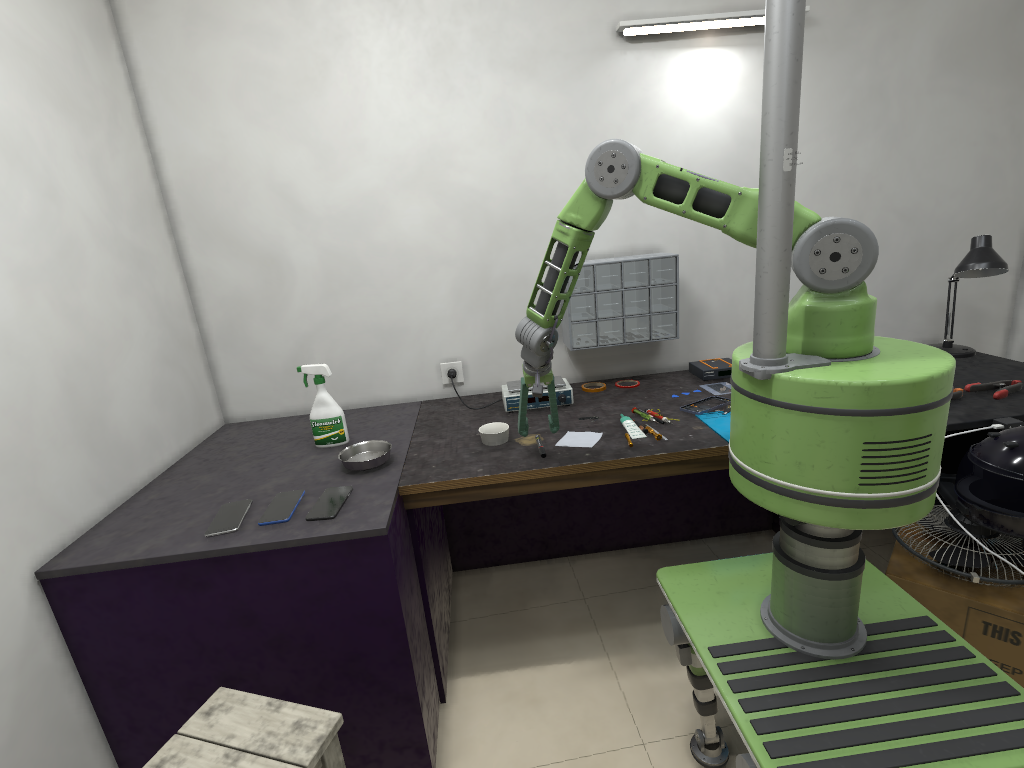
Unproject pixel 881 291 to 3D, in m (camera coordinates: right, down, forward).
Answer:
(1.469, -0.368, 2.050)

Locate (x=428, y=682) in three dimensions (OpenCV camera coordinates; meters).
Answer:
(-0.235, 0.841, 1.454)

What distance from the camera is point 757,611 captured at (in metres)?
1.16

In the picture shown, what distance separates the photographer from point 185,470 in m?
1.58

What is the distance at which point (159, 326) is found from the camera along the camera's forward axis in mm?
1654

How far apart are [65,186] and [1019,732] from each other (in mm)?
2311

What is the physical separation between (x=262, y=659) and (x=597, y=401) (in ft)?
4.02

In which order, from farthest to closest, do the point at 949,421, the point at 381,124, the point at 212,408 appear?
1. the point at 212,408
2. the point at 381,124
3. the point at 949,421

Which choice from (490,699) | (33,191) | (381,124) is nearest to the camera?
(33,191)

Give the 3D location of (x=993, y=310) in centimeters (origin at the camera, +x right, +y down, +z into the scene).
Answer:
(197.1, -30.1, 211.1)

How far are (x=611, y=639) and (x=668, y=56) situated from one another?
79.07 inches

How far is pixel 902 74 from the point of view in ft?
6.01

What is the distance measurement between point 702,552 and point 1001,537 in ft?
3.39

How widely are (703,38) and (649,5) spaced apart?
0.21 metres

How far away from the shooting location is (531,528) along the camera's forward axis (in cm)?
219.9

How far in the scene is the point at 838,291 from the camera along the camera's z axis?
2.882 feet

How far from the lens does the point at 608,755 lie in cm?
139.9

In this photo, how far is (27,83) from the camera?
4.098ft

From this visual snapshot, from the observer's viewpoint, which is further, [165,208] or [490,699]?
[165,208]

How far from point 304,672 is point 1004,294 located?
112.12 inches

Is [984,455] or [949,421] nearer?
[984,455]

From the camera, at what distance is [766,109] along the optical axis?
0.78 metres

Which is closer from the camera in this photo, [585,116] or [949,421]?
[949,421]
